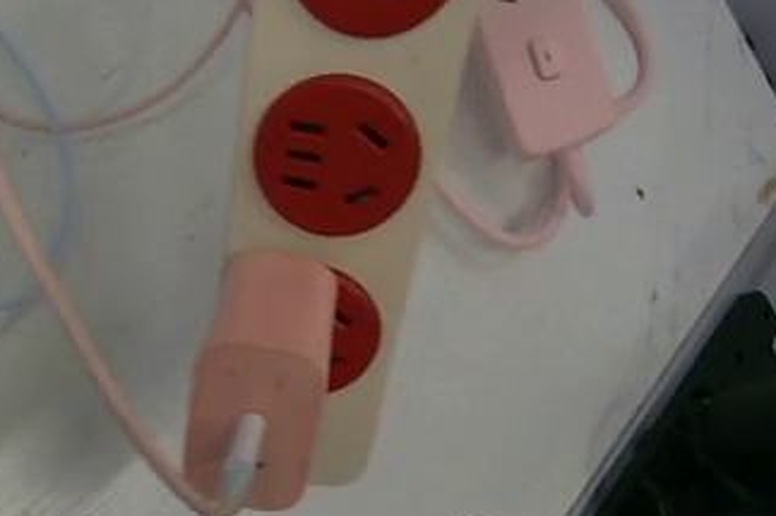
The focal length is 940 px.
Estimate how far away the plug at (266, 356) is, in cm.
21.0
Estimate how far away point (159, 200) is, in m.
0.34
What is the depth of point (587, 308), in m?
0.47
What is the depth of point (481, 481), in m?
0.41
